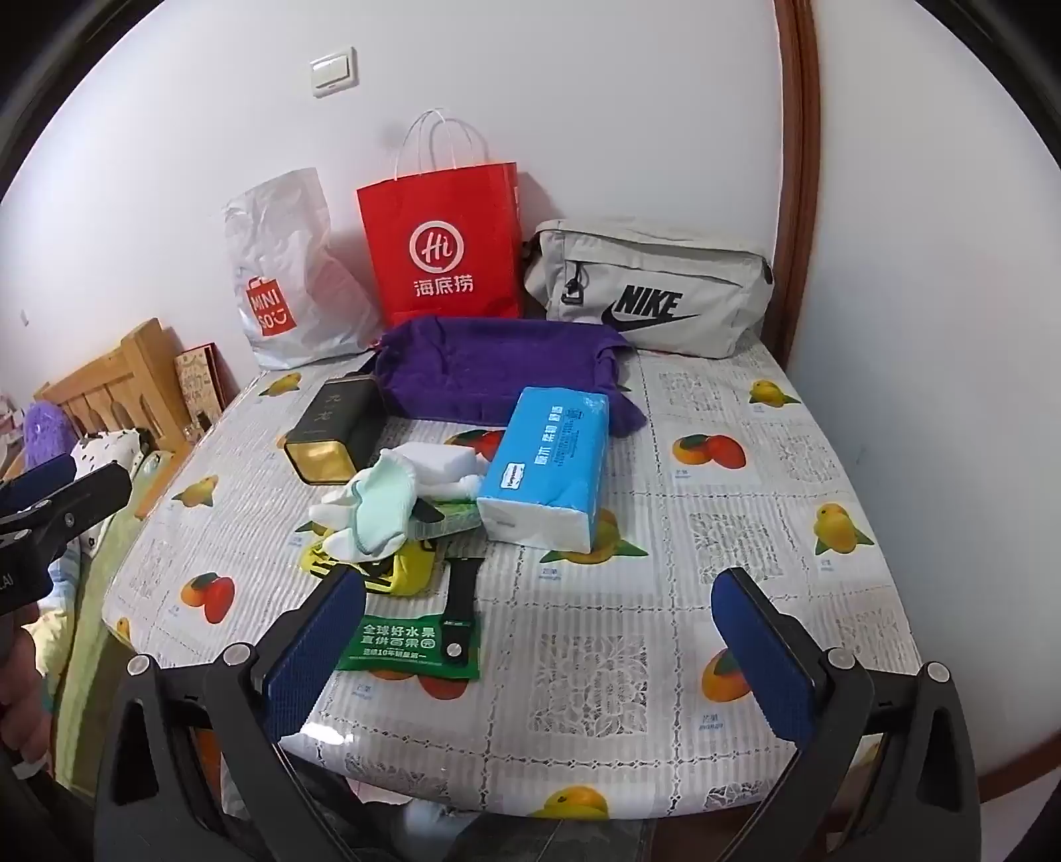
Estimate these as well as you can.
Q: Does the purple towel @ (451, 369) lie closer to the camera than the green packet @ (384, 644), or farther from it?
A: Farther.
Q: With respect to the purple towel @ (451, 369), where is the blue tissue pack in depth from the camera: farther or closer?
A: Closer.
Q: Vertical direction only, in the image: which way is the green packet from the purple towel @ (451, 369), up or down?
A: Down.
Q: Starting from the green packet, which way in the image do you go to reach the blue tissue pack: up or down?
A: Up.
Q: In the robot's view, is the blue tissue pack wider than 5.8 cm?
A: Yes.
